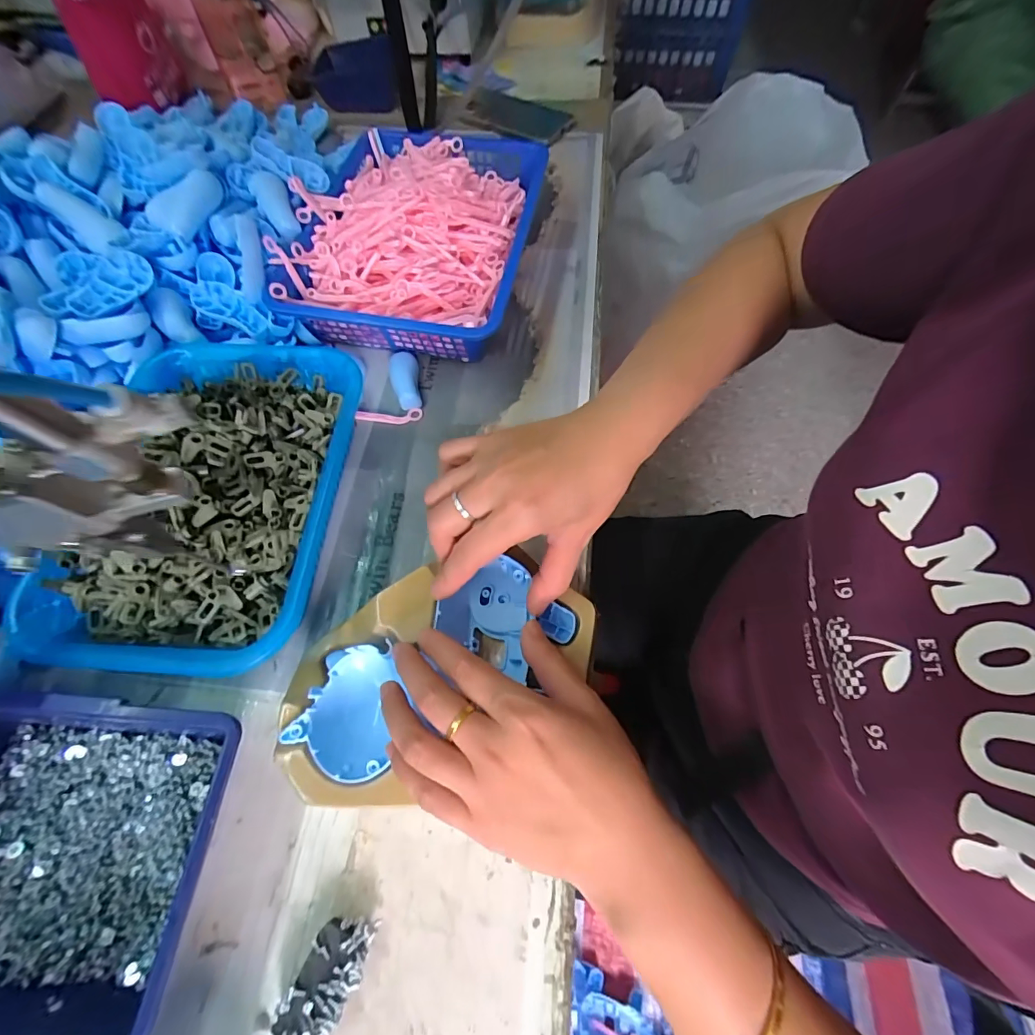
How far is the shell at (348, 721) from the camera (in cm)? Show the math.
Endpoints: (351, 645), (351, 786)
Physical span: about 8.4 cm
Apparent span = 786 - 645 = 141 px
Focal length: about 450 px
Depth = focal length * physical span / apparent span = 450 * 8.4 / 141 = 26.8 cm
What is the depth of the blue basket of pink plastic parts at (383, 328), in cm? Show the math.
Endpoints: (264, 256), (522, 256)
Physical span: about 26.3 cm
Apparent span = 522 - 264 = 258 px
Depth = focal length * physical span / apparent span = 450 * 26.3 / 258 = 45.9 cm
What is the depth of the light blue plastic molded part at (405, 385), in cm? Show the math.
Endpoints: (401, 351), (408, 412)
Physical span: about 5.8 cm
Apparent span = sqrt((408 - 401)^2 + (412 - 351)^2) = 61 px
Depth = focal length * physical span / apparent span = 450 * 5.8 / 61 = 42.8 cm
